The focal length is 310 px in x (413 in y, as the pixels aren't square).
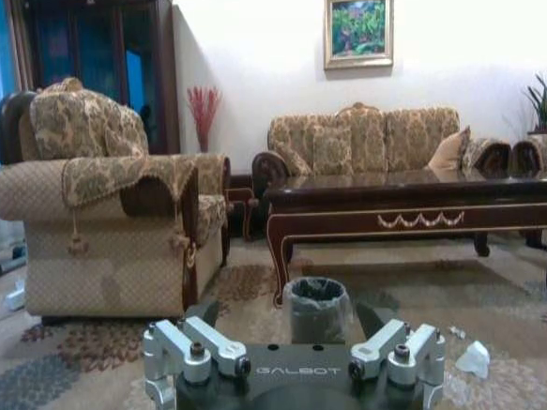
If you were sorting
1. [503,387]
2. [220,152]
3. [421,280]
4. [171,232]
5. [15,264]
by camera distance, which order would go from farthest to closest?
[220,152] → [15,264] → [421,280] → [171,232] → [503,387]

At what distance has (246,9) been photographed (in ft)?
11.45

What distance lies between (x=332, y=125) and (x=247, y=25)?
1333mm

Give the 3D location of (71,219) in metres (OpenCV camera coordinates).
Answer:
(-0.978, 0.050, 1.460)

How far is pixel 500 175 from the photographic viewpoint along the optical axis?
5.737ft

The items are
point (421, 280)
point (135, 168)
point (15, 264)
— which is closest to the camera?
point (135, 168)

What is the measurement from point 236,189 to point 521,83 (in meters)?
3.24

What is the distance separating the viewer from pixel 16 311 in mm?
1798

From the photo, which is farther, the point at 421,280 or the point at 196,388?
the point at 421,280

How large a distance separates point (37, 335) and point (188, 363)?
1895 mm

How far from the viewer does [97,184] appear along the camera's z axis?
1382 mm

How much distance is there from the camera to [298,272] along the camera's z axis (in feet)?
7.04

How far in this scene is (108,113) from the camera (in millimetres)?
1936

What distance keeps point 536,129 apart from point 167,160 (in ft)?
12.44

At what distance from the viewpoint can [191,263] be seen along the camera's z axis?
157.4cm

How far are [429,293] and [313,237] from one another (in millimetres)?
740

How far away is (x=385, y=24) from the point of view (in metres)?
3.38

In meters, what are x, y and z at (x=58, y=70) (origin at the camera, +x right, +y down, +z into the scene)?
(-2.436, -1.141, 3.415)

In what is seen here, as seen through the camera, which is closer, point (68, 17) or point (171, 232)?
point (171, 232)

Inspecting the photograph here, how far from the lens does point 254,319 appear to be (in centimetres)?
160.5

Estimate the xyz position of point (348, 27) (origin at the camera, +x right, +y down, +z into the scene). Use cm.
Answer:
(84.6, -150.5, 341.8)

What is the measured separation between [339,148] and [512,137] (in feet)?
6.60

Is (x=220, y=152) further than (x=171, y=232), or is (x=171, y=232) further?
(x=220, y=152)
